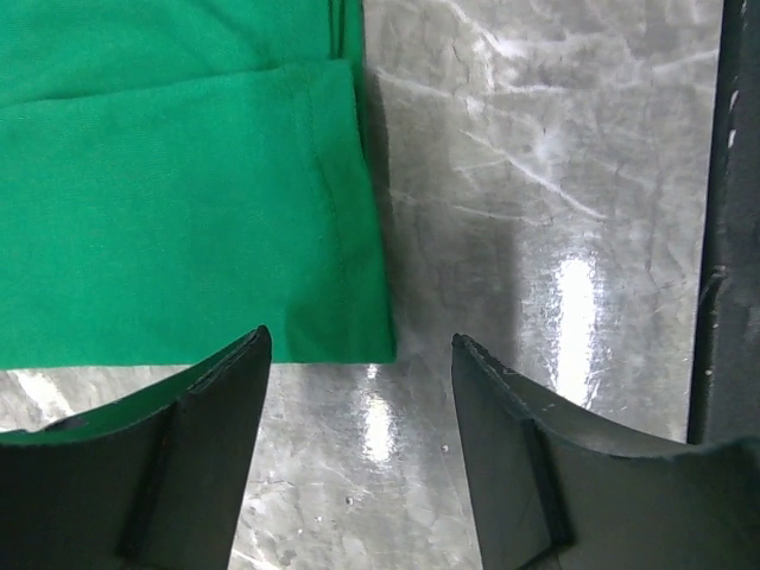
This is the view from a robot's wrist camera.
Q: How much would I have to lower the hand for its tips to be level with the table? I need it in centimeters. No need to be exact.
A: 2 cm.
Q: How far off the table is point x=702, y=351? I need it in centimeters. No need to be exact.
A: 0 cm.
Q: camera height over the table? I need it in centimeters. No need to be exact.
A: 16 cm.
